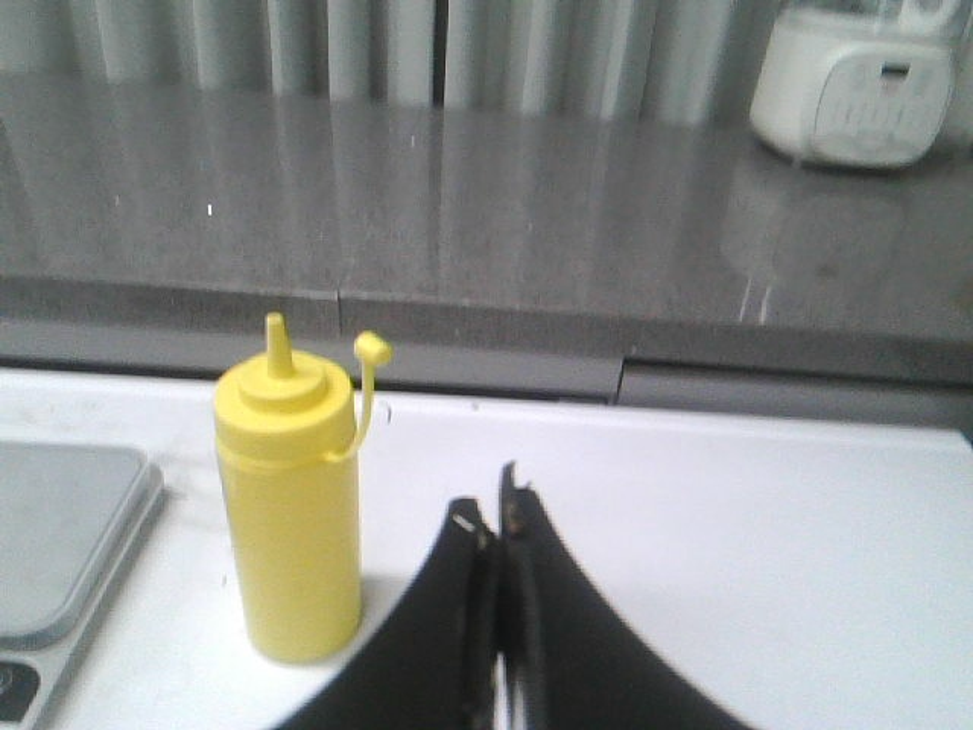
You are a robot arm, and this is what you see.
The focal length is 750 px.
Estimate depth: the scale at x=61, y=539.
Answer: 16.1 inches
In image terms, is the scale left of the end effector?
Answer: yes
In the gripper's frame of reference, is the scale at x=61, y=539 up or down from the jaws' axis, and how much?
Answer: down by 6.7 inches
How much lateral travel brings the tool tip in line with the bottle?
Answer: left by 3.5 inches
